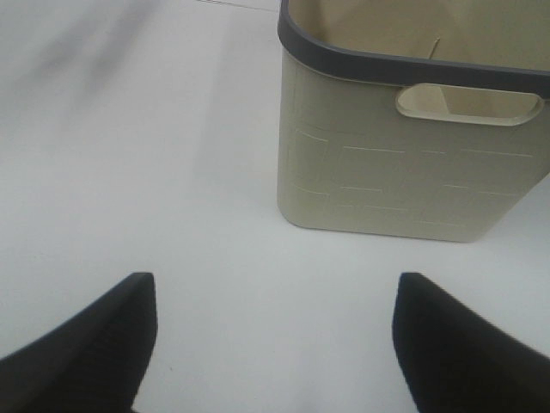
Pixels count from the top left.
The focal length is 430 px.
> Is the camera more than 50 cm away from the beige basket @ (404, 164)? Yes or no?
no
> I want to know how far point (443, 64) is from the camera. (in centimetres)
24.0 cm
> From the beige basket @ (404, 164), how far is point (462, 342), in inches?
10.0 in
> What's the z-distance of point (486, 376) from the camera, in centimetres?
7.5 cm
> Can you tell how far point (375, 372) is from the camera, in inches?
13.6 in
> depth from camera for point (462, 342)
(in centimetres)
8.4 cm
